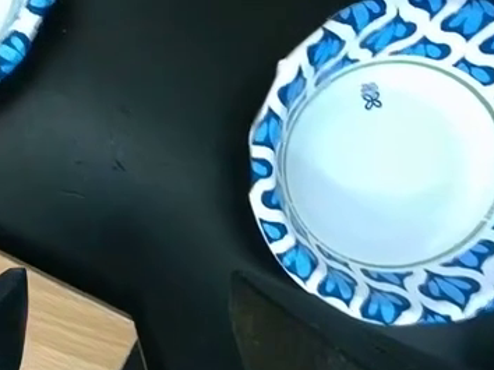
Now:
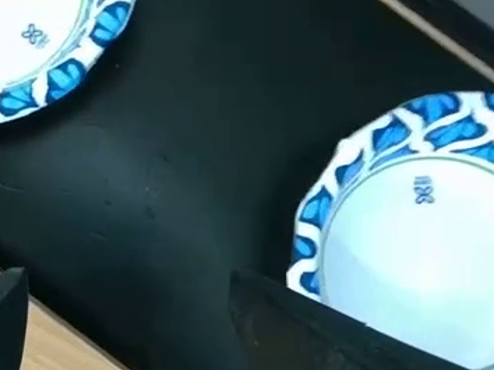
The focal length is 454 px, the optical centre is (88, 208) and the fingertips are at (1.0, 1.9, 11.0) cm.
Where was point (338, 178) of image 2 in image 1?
[281, 98]
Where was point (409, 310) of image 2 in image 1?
[372, 210]
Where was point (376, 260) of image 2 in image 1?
[335, 169]
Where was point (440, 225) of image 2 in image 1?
[390, 127]
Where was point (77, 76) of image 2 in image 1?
[22, 47]
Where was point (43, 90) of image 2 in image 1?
out of view
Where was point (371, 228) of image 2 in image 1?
[327, 140]
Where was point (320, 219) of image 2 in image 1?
[271, 140]
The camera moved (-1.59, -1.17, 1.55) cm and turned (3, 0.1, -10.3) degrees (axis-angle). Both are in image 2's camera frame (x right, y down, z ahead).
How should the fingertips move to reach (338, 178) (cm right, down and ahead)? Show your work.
In image 1: (281, 98)
Lens distortion: small
Without the rotation = (281, 98) rotated by (-3, -0.1, 10.3) degrees = (293, 158)
Shift in x = 293 - 338 = -45 px
Pixels from centre = 293 - 88 = 205 px
Depth = (focal length * move right - pixels from centre * move ahead) / shift = (454 * (-1.59) - 205 * 1.55) / (-45) = (-721.86 - 317.75) / (-45) = -1039.61 / (-45) = 23.1 cm
Right of the camera = (x - centre x) * depth / focal length = (338 - 88) * 23.1 / 454 = 12.7 cm
Down from the camera = (y - centre y) * depth / focal length = (178 - 208) * 23.1 / 454 = -1.5 cm
Offset = (right, down, depth) - fingertips = (12.7, -1.5, 23.1) - (1.0, 1.9, 11.0) = (11.7, -3.4, 12.1) cm
If I closed now, would that point be between the fingertips? no
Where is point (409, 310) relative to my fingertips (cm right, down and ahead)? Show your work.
In image 1: (372, 210)
Lens distortion: small
Without the rotation = (372, 210) rotated by (-3, -0.1, 10.3) degrees = (365, 285)
Shift in x = 365 - 409 = -44 px
Pixels from centre = 365 - 88 = 277 px
Depth = (focal length * move right - pixels from centre * move ahead) / shift = (454 * (-1.59) - 277 * 1.55) / (-44) = (-721.86 - 429.35) / (-44) = -1151.21 / (-44) = 26.2 cm
Right of the camera ~ 18.8 cm
Down from the camera ~ 6.0 cm
Offset = (right, down, depth) - fingertips = (18.8, 6.0, 26.2) - (1.0, 1.9, 11.0) = (17.8, 4.1, 15.2) cm
If I closed now, would that point be between the fingertips? no
